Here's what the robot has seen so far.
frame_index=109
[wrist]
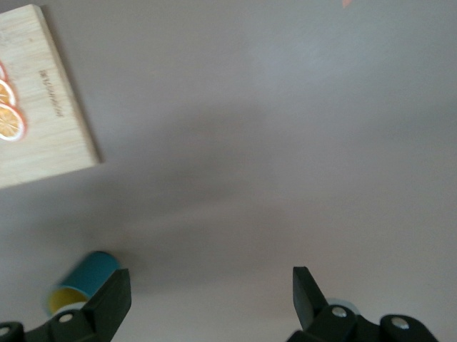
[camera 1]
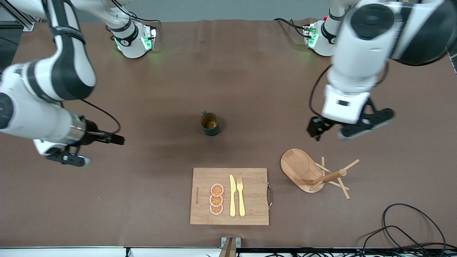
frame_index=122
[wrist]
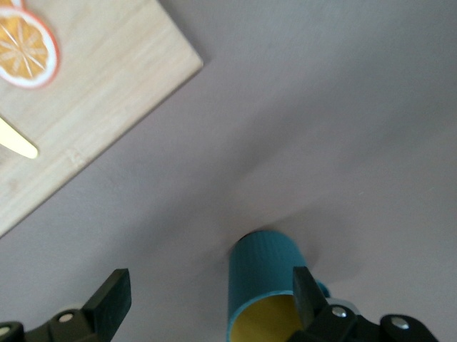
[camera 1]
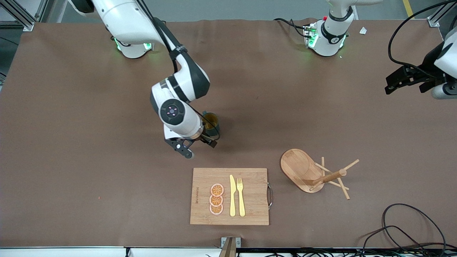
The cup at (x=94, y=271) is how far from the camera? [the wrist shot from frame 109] 45.0 cm
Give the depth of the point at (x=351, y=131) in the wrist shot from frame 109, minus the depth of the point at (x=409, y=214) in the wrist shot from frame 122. 12.6 cm
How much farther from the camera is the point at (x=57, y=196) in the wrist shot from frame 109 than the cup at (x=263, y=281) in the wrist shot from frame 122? 26.4 cm
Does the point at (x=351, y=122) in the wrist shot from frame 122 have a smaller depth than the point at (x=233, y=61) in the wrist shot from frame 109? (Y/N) Y
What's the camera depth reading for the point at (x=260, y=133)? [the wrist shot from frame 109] 41.2 cm
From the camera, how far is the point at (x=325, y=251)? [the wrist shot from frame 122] 28.6 cm
